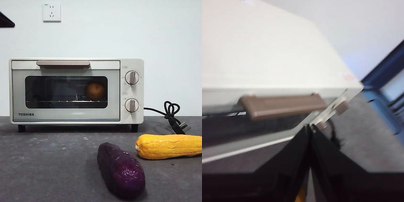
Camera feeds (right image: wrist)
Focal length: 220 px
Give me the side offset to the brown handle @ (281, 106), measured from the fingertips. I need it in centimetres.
3.4 to the left
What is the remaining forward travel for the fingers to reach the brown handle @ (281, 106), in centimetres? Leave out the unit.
12.6
